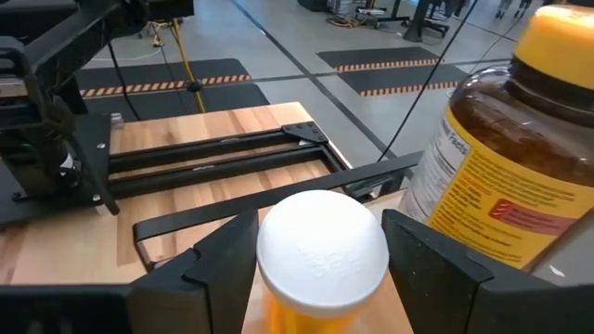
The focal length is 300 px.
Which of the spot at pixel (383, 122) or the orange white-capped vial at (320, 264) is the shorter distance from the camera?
the orange white-capped vial at (320, 264)

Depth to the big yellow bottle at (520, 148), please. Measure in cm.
about 10.5 cm

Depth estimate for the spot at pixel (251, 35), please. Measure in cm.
about 357.7 cm

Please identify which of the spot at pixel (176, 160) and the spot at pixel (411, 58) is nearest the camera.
the spot at pixel (176, 160)

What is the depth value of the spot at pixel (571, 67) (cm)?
about 9.4 cm

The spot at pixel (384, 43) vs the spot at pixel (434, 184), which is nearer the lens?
the spot at pixel (434, 184)

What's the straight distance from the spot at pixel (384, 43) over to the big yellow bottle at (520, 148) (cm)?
about 418.6 cm

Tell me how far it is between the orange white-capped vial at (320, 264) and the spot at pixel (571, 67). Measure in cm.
about 10.1 cm

